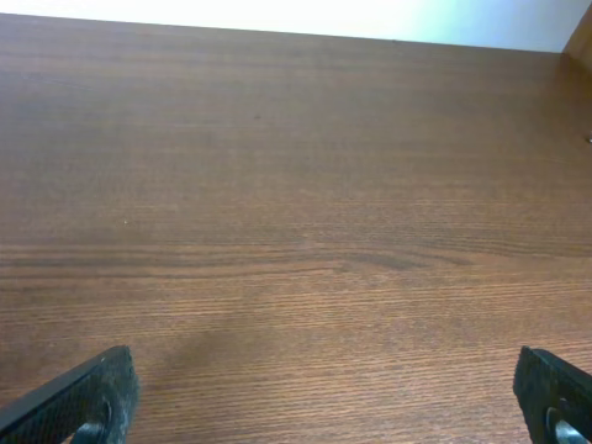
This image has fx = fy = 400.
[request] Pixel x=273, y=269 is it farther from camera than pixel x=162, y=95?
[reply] No.
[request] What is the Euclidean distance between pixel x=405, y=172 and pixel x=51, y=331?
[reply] Approx. 29.5 centimetres.
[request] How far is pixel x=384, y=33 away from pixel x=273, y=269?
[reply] Approx. 46.0 centimetres.
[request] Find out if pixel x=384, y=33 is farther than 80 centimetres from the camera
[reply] No.
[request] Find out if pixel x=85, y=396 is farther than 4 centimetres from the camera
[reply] Yes.
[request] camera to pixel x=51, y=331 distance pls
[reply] Approx. 23.9 centimetres.
